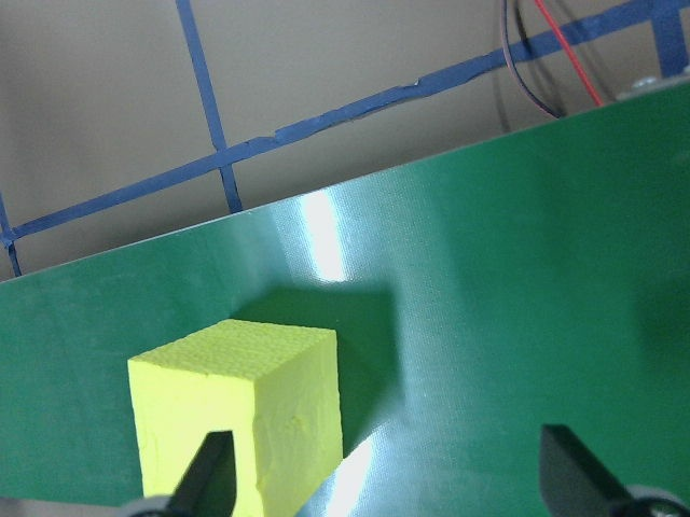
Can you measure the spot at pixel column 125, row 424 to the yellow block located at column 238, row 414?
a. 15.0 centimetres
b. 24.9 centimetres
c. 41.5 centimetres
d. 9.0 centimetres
a
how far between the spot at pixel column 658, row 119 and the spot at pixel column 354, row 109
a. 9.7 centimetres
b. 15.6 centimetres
b
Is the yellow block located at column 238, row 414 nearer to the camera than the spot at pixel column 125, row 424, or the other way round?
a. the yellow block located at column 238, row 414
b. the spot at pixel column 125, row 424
a
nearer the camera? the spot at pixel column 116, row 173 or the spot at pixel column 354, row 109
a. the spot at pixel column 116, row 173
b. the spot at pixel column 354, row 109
b
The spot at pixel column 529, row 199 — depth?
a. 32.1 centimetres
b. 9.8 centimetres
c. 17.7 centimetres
c
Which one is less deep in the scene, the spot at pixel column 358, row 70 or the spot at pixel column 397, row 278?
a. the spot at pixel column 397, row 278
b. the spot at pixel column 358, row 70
a
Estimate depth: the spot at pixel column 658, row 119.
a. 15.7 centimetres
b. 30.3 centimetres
a
